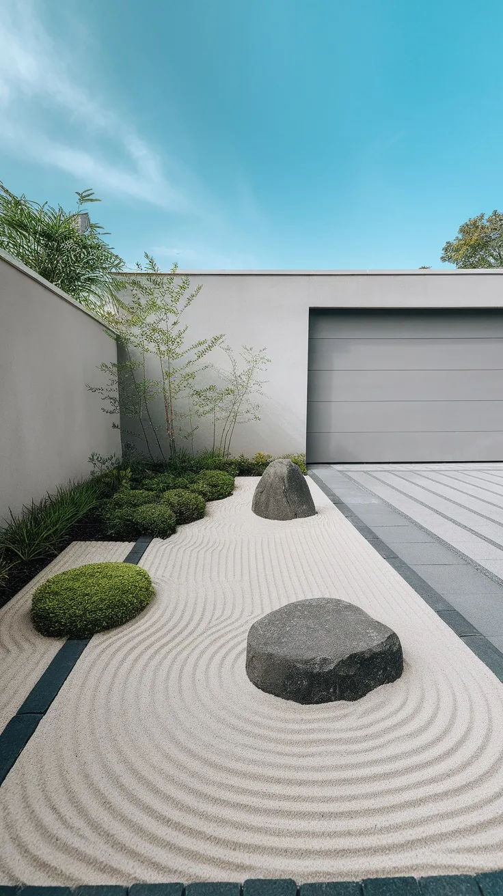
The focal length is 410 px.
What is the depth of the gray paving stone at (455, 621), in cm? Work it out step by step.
Opposite edges: (436, 610), (478, 633)
True size ≈ 26.5 cm
Size in the image = √((478 - 436)² + (633 - 610)²) = 48 px
Distance from the camera = focal length · true size / size in the image = 410 · 26.5 / 48 = 226.4 cm
